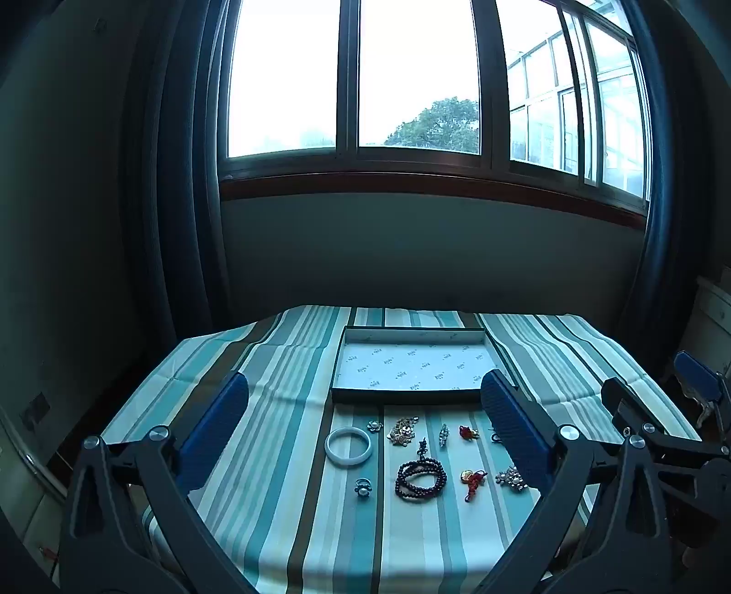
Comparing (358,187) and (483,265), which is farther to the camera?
(483,265)

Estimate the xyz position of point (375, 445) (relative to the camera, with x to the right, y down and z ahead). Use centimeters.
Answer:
(1.6, 22.0, 37.0)

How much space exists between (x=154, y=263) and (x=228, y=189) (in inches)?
15.78

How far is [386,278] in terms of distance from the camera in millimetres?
1022

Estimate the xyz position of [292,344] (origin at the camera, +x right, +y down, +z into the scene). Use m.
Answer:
(-0.171, 0.116, 0.642)

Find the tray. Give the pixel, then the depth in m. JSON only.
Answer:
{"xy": [407, 396], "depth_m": 0.437}

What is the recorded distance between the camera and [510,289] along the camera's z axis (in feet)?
3.32

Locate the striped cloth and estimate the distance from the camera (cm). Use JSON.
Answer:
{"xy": [274, 526], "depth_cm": 23.7}

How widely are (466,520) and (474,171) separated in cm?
106.7

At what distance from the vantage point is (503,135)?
2.953 ft

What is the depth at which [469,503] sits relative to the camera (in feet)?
0.87

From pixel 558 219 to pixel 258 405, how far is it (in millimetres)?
1160

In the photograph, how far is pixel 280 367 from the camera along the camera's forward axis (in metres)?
0.54

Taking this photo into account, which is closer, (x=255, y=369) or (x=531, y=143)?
(x=255, y=369)

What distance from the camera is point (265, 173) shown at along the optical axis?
0.93 meters

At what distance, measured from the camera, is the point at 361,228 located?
95.7cm

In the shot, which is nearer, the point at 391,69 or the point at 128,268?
the point at 128,268

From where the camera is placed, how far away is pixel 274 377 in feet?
1.66

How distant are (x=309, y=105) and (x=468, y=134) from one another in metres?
0.64
